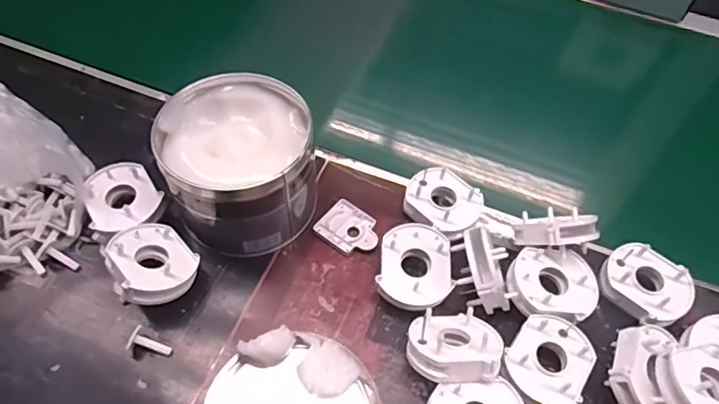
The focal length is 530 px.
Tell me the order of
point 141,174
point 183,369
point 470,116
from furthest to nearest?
point 470,116, point 141,174, point 183,369

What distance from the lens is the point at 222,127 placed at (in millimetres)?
471

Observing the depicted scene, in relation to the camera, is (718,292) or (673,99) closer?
(718,292)

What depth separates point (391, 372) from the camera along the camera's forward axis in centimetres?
42.0

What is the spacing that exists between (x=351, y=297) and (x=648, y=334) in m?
0.235

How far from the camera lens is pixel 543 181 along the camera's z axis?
21.47 inches

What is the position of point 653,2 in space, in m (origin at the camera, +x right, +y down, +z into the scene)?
(0.393, -0.267, 0.704)

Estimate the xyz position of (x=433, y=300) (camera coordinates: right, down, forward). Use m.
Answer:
(0.060, 0.080, 0.427)

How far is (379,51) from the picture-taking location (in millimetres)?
891

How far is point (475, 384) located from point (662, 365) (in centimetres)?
13.7

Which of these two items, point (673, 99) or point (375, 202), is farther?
point (673, 99)

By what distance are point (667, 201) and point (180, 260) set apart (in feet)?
2.709

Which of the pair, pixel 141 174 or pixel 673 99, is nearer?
pixel 141 174

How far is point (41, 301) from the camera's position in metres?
0.448

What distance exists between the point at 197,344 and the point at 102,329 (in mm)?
81

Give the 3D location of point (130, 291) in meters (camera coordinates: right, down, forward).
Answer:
(-0.177, 0.069, 0.406)

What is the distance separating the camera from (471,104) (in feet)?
3.237

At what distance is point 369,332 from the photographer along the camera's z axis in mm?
440

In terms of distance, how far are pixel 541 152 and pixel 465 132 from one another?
0.153m

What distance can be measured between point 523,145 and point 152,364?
0.808m

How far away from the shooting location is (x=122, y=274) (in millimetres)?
412

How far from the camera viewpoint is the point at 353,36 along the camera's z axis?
0.874 metres

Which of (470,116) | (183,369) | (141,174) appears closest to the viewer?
(183,369)
